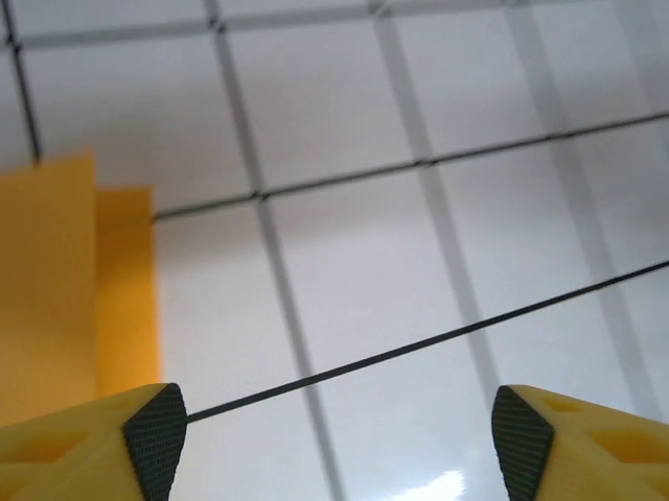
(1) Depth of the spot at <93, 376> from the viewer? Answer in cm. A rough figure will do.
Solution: 19cm
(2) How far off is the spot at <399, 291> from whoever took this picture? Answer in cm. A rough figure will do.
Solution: 23cm
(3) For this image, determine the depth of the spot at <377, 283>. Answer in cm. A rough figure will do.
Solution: 23cm
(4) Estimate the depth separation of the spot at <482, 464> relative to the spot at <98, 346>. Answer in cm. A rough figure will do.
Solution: 3cm
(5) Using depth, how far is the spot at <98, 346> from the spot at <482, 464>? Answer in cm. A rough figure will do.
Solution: 21cm
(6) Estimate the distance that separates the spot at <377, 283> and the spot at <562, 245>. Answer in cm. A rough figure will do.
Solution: 13cm
